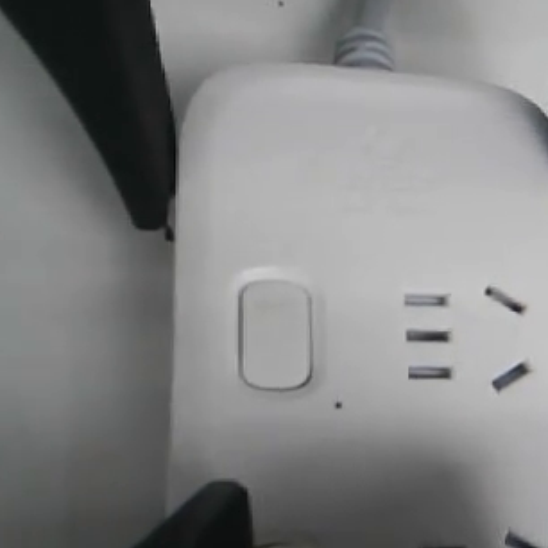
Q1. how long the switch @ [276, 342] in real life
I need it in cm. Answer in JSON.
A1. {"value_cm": 1.8}

